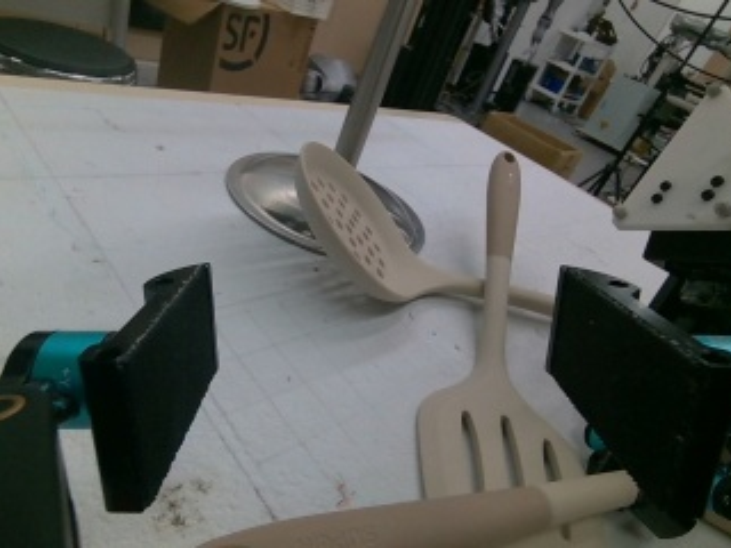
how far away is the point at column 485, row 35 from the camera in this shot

~3387 millimetres

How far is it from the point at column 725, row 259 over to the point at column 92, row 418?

~224 millimetres

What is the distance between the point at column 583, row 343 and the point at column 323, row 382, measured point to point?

~140 millimetres

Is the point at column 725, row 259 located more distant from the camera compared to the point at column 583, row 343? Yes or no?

yes

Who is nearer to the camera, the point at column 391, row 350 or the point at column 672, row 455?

the point at column 672, row 455

